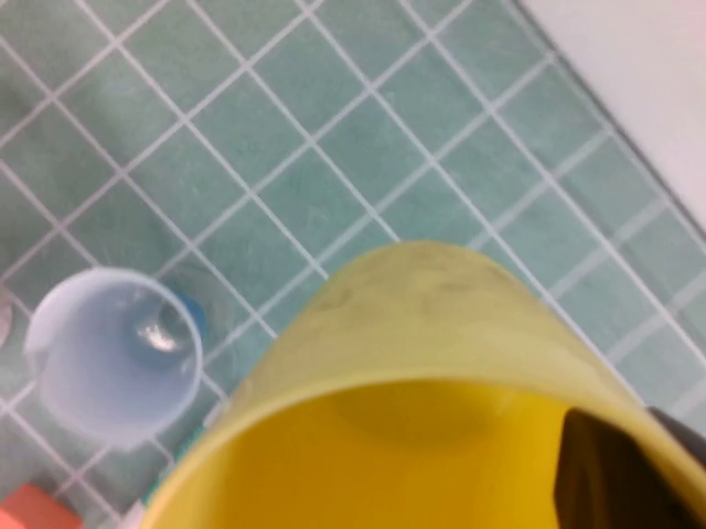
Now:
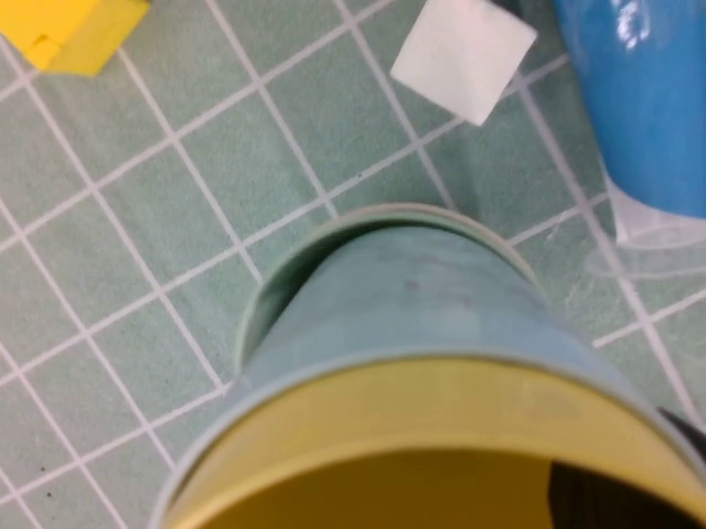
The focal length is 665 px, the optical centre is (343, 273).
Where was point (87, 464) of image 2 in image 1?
out of view
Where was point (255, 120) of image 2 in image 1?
out of view
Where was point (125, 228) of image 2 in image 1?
out of view
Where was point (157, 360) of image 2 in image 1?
out of view
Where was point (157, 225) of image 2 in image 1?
out of view
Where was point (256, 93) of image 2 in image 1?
out of view
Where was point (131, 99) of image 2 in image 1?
out of view
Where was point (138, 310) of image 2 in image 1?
out of view
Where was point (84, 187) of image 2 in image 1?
out of view
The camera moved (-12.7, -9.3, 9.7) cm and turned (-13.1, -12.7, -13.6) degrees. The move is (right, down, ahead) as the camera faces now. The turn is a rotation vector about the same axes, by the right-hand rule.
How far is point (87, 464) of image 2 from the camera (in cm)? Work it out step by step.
In image 1: out of view, so can't triangulate
Depth: about 31.9 cm
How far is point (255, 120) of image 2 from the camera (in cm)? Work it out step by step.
In image 1: out of view, so can't triangulate
Depth: about 26.2 cm
